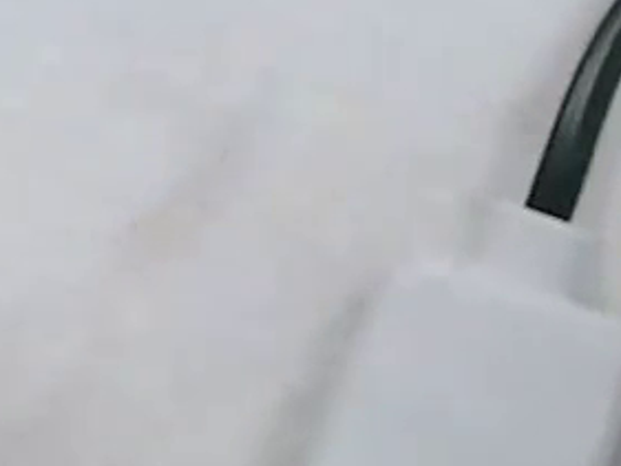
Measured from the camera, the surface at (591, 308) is 4.2 inches away.
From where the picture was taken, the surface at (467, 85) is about 4.7 inches away.
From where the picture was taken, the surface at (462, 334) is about 4.2 inches away.
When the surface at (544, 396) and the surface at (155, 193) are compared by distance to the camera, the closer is the surface at (544, 396).
